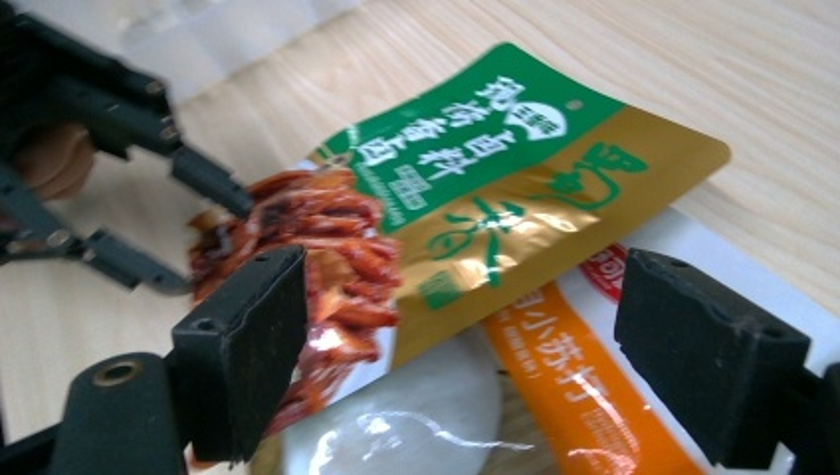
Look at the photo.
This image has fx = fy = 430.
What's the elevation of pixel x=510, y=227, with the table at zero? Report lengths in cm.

3.7 centimeters

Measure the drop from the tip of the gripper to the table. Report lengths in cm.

9.3 centimeters

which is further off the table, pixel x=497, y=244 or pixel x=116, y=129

pixel x=116, y=129

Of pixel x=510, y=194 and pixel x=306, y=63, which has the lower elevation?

pixel x=306, y=63

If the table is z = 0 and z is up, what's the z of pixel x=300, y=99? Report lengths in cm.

0.0 centimeters

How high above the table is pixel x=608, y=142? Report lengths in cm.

3.0 centimeters

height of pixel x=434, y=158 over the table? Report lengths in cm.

2.0 centimeters

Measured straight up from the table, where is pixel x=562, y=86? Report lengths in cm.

1.6 centimeters

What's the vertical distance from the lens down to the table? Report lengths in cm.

19.6 centimeters

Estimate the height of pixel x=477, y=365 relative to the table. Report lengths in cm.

3.0 centimeters

